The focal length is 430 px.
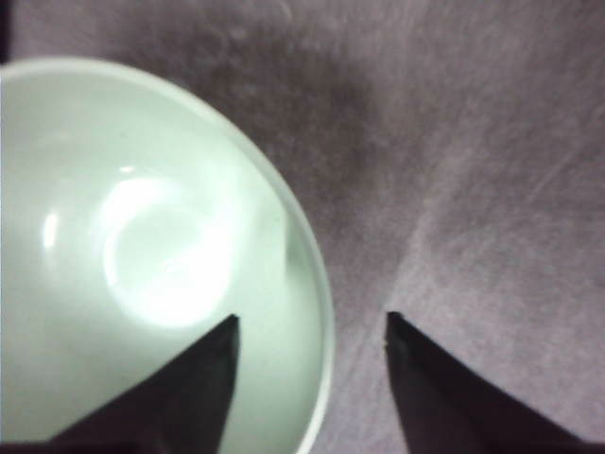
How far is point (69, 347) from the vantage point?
0.164 meters

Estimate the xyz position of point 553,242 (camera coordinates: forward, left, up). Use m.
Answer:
(0.146, -0.083, -0.006)

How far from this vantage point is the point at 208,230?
162mm

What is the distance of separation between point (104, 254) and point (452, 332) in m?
0.135

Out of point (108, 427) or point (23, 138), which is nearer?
point (108, 427)

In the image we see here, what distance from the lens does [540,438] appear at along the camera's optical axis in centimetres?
6.7

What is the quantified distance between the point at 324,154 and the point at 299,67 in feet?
0.102

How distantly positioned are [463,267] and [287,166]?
0.072 m

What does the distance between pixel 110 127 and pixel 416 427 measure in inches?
4.84

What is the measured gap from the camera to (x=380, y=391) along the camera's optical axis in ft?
0.537

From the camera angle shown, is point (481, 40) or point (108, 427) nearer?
point (108, 427)

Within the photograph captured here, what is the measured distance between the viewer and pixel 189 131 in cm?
13.8

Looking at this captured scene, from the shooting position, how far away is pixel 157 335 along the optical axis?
0.172 metres

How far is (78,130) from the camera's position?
0.136 metres

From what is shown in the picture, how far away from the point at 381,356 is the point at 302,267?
0.046 meters

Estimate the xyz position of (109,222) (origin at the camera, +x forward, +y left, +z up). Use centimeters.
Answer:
(16.3, 7.7, 0.1)

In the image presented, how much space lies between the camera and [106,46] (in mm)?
156

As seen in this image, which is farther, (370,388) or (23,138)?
(370,388)

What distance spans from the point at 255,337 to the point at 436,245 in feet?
0.243

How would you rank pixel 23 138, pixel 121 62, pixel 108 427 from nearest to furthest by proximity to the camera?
pixel 108 427 → pixel 23 138 → pixel 121 62

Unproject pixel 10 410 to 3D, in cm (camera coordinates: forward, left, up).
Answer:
(14.3, 10.1, -6.2)

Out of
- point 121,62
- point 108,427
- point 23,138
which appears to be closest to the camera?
point 108,427

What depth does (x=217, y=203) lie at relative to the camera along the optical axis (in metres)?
0.158
